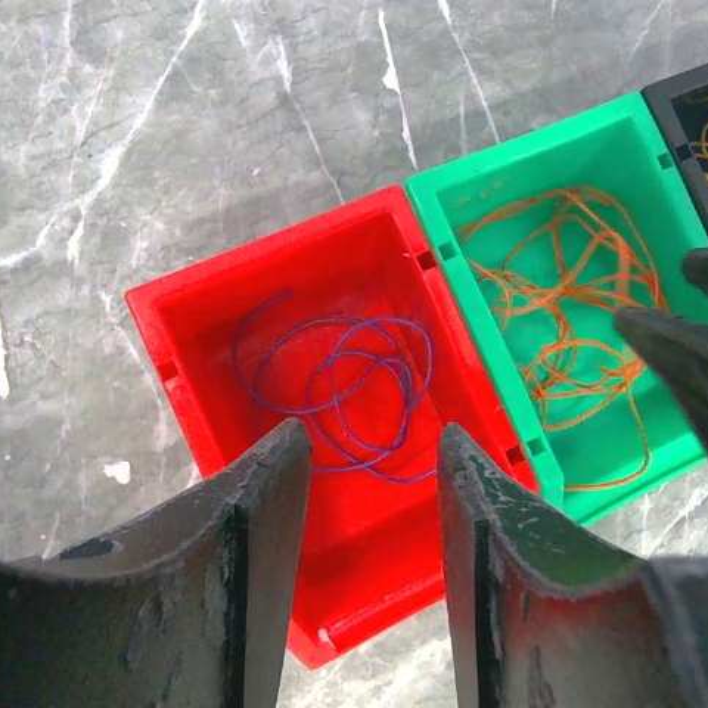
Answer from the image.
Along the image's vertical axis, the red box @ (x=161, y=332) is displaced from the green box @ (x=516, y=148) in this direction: down.
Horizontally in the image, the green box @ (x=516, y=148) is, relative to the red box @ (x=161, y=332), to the right.
